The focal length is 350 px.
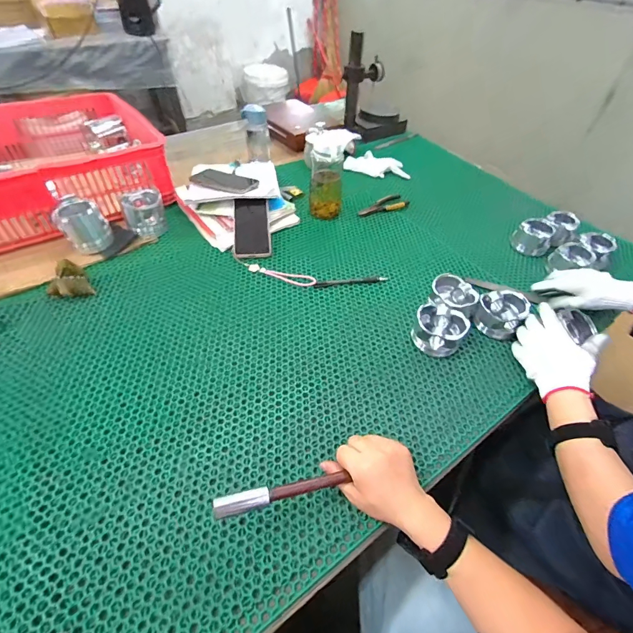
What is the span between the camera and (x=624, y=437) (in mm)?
557

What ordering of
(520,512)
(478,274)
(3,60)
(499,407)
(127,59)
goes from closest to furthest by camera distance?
(499,407)
(520,512)
(478,274)
(3,60)
(127,59)

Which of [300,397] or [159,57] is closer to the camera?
[300,397]

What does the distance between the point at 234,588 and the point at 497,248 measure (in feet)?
2.655

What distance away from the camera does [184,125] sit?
2400 millimetres

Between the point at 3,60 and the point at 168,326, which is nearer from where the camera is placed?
the point at 168,326

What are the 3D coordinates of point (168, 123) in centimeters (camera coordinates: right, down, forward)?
(-96.1, -126.9, 239.0)

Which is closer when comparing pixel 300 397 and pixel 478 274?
pixel 300 397

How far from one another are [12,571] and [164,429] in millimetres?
197

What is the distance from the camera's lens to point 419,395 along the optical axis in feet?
1.789

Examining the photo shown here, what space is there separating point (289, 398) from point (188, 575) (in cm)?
24.0

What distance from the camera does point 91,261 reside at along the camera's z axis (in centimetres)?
74.3

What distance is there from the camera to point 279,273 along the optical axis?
0.731 meters

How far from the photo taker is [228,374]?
0.569 meters

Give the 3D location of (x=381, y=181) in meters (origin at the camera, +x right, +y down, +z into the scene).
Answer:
(0.189, -0.389, 1.014)

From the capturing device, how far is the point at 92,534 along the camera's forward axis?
423mm

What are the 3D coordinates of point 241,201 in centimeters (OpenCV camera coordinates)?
(-16.5, -25.8, 80.8)

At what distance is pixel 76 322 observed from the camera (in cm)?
64.7

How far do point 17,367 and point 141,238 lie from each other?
34.6 centimetres

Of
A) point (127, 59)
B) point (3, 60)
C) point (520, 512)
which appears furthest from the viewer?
point (127, 59)

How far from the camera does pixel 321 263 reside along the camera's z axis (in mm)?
761

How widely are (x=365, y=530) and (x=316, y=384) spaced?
212 millimetres

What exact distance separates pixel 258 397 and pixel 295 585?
24.1 centimetres
